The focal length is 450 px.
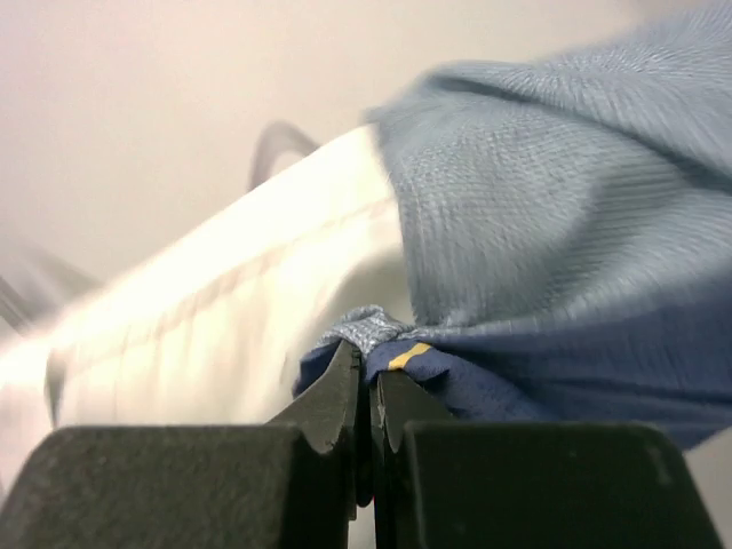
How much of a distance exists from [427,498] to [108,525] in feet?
0.071

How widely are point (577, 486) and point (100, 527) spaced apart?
32 mm

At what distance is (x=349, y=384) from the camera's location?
0.325ft

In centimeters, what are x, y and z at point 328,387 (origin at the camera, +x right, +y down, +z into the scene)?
(-0.9, 2.4, 9.8)

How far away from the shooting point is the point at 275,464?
0.107 feet

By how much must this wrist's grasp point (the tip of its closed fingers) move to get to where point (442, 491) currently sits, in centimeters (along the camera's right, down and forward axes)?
(0.7, -0.9, -11.8)

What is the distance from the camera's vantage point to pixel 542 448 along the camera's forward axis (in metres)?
0.033

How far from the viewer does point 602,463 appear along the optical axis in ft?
0.105

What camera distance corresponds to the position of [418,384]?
0.099 meters

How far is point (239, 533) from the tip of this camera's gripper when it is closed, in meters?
0.120

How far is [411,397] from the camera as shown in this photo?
91mm

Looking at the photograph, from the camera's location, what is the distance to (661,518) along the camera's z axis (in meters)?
0.029

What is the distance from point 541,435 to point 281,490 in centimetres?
2.0

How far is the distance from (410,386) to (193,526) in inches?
2.86

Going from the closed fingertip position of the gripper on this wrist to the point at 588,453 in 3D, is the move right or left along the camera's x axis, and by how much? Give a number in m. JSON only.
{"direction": "right", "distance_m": 0.018}

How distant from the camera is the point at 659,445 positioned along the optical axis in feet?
0.106

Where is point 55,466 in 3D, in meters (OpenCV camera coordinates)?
(-0.023, 0.014, 0.032)

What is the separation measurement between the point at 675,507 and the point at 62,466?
0.043 metres

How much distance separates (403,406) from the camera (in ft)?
0.283

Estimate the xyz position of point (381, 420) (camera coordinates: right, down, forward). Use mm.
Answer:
(2, 26, 82)
